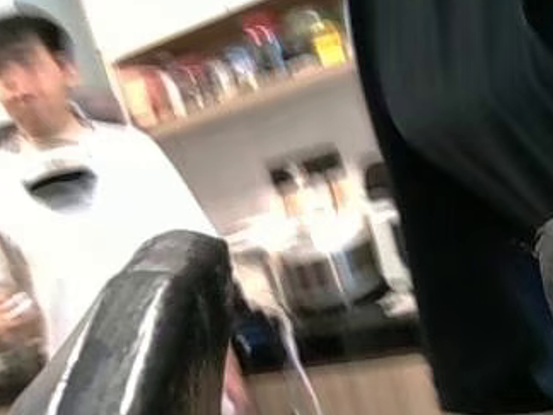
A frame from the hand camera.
Is the point at 168,332 nearer the camera than the point at 514,175 is?
(1) Yes (2) No
1
Is the point at 393,173 more remote from the camera than the point at 145,373?
(1) No (2) Yes
2
Distance of the point at 526,195 from the lens?
(1) 543 mm (2) 366 mm
2
So is the point at 412,257 further from the camera than 710 mm, would you say?
(1) No (2) Yes
1
how far away is the point at 500,183 from the camera in this shot
(1) 636 mm (2) 393 mm
2
The point at 393,173 and the point at 145,373: distance?
(1) 455 mm (2) 660 mm
1
